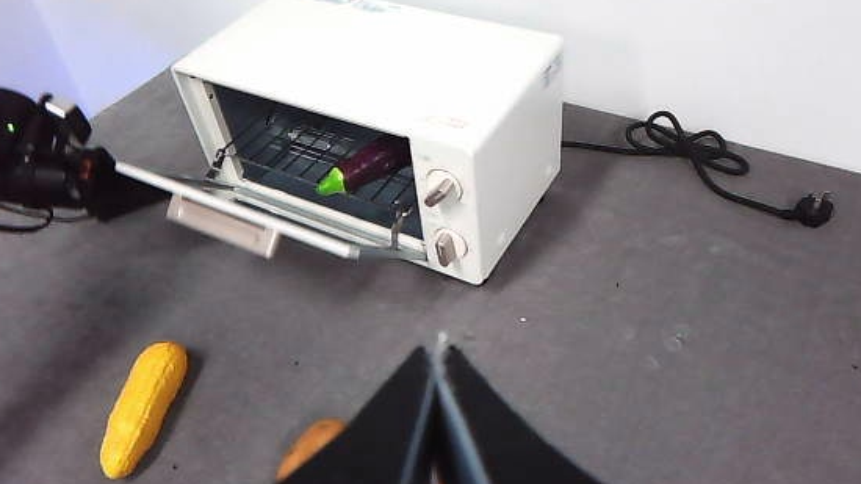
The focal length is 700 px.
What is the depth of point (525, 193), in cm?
75.0
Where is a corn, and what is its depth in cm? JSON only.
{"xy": [141, 404], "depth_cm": 63.6}
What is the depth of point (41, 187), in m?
0.65
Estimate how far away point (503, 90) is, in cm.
65.2
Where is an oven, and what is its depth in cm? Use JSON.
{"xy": [457, 58], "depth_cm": 69.8}
